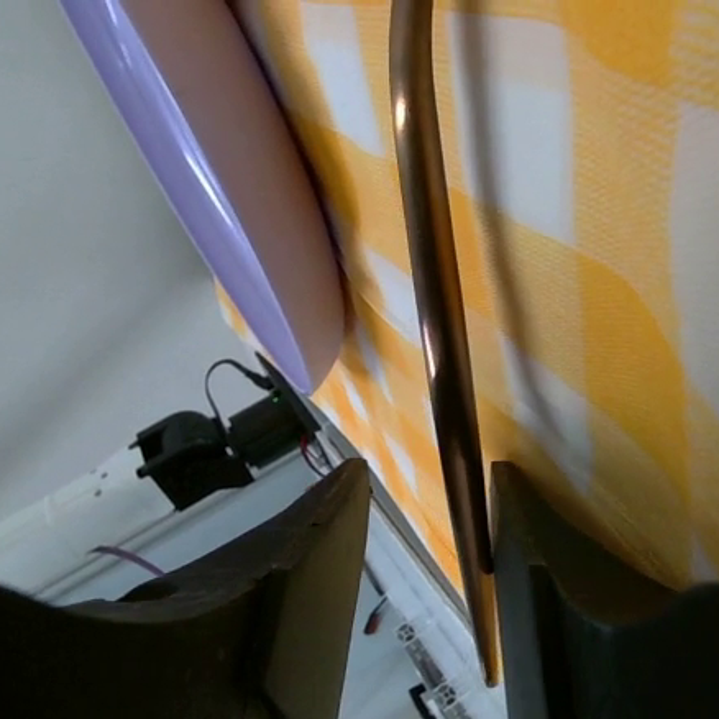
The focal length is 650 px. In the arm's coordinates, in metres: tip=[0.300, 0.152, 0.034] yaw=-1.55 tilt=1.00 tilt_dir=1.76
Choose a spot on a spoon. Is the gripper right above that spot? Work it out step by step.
Spoon: pixel (435, 247)
Where the gripper would land: (483, 439)
Offset right in the picture ≈ -0.007 m
Offset up in the picture ≈ 0.063 m
Picture right, in the arm's axes = (cos(yaw), sin(yaw)) = (cos(-1.55), sin(-1.55)) = (0.021, -1.000)
Picture up, in the arm's axes = (-sin(yaw), cos(yaw)) = (1.000, 0.021)
Move = offset right × picture right + offset up × picture up = -0.007 × (0.021, -1.000) + 0.063 × (1.000, 0.021) = (0.063, 0.008) m
Goal = tip + move = (0.300, 0.152) + (0.063, 0.008) = (0.363, 0.160) m
Distance to move = √(0.063² + 0.008²) = 0.064 m
Lined up (within 0.02 m)? 0.064 ≥ 0.02, so no
